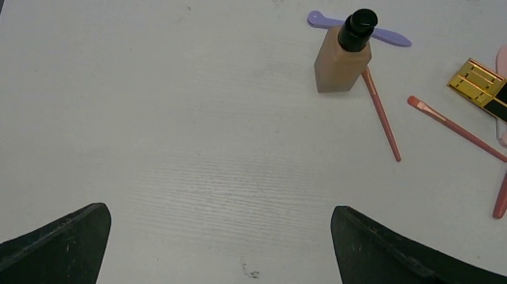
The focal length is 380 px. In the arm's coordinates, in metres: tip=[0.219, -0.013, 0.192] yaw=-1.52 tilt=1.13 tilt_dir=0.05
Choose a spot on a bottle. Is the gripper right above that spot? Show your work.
Bottle: pixel (344, 56)
Going straight down, the gripper lands at: (227, 240)
Error right in the picture ≈ 0.092 m
Error up in the picture ≈ 0.138 m
Picture right, in the arm's axes = (cos(yaw), sin(yaw)) = (cos(-1.52), sin(-1.52)) = (0.051, -0.999)
Picture up, in the arm's axes = (-sin(yaw), cos(yaw)) = (0.999, 0.051)
Move = error right × picture right + error up × picture up = 0.092 × (0.051, -0.999) + 0.138 × (0.999, 0.051) = (0.143, -0.085) m
Goal = tip + move = (0.219, -0.013) + (0.143, -0.085) = (0.362, -0.098) m
Distance to move = √(0.143² + (-0.085)²) = 0.166 m
Lined up (within 0.02 m)? 0.166 ≥ 0.02, so no
